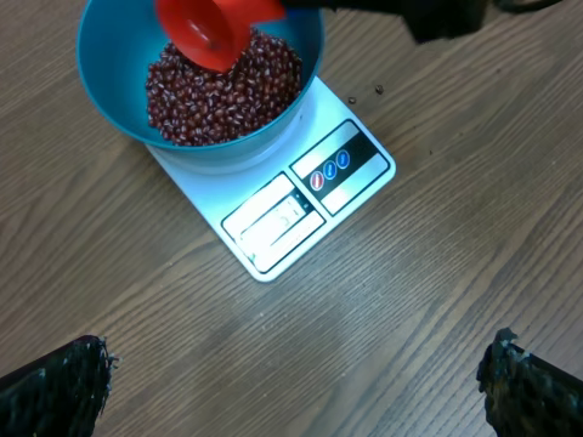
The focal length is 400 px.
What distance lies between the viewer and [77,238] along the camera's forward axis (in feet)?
1.141

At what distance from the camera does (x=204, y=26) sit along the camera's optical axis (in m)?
0.286

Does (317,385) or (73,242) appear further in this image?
(73,242)

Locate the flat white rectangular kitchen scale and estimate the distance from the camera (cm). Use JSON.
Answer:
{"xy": [299, 213], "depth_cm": 32.6}

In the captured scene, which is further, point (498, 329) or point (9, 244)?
point (9, 244)

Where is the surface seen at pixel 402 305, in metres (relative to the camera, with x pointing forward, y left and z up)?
(0.322, -0.092, -0.072)

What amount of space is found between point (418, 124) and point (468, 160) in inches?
2.17

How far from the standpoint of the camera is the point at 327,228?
325mm

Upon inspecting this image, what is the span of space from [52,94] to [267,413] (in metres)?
0.353

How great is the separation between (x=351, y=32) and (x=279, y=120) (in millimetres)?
186

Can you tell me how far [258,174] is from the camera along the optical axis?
1.081ft

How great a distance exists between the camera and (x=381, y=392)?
0.308 meters

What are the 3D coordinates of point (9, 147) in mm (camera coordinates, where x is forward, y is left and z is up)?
(371, 264, 66)

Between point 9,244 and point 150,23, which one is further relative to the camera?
point 9,244

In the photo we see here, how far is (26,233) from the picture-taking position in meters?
0.351

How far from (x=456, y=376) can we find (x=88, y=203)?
345 mm

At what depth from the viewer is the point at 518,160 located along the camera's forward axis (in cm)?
34.6

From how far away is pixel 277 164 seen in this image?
33.1 centimetres
